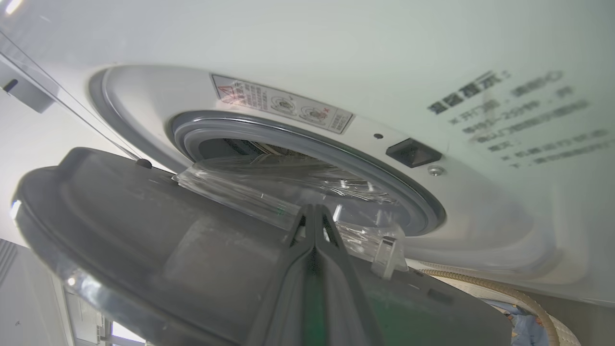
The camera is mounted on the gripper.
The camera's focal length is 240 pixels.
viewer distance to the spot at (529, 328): 33.9 centimetres
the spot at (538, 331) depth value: 33.1 centimetres
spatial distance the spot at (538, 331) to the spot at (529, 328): 1.2 centimetres
